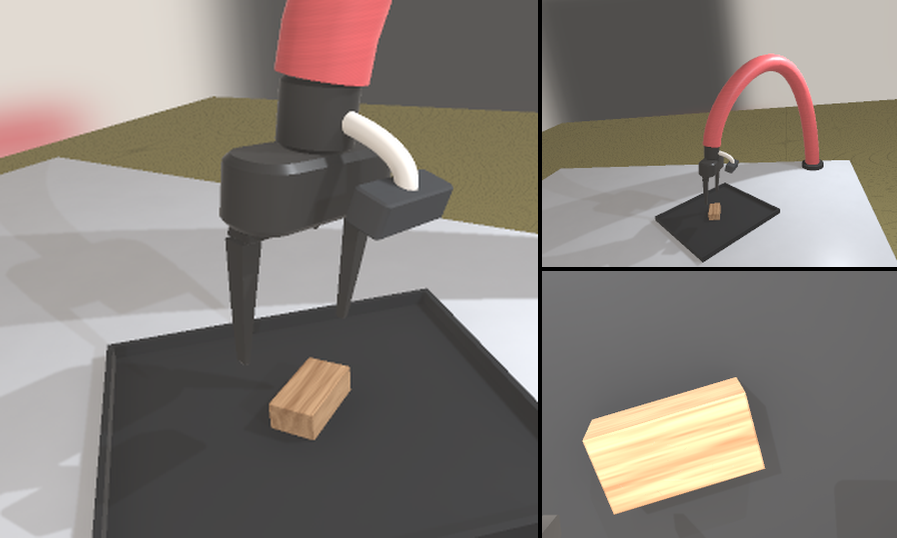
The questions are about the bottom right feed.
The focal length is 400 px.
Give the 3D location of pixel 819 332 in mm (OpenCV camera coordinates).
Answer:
(45, -33, 179)

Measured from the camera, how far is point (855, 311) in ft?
0.58

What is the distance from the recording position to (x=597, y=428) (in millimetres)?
167

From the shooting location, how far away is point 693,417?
160 millimetres

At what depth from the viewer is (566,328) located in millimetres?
164

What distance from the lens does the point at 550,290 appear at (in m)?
0.16

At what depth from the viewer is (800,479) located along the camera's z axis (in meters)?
0.20

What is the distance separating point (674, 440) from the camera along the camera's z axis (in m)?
0.16

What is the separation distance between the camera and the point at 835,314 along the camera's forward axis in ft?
0.58

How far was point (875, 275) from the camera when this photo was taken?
0.17 metres
